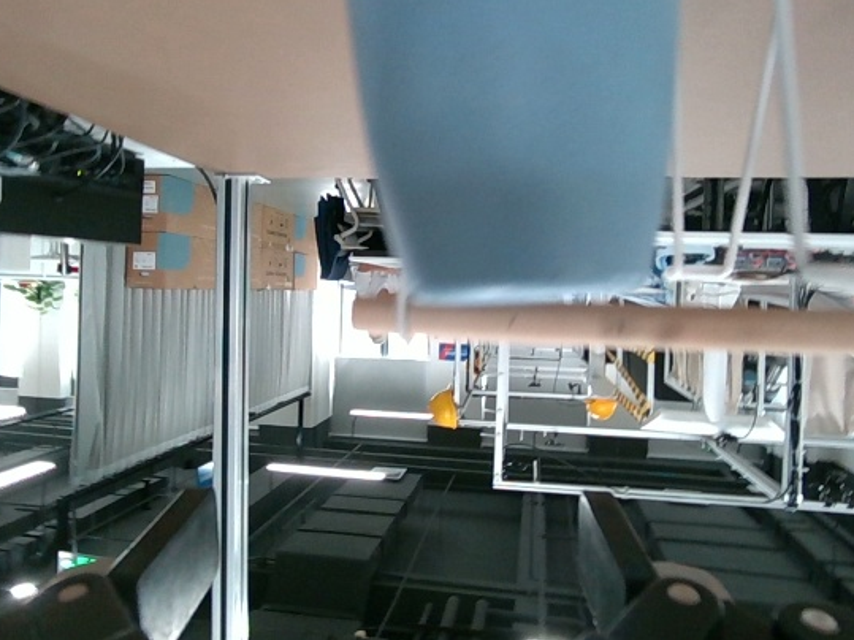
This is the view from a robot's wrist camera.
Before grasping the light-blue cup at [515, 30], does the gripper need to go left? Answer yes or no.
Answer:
no
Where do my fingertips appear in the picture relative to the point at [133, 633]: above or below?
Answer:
above
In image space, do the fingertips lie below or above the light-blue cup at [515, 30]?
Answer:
below
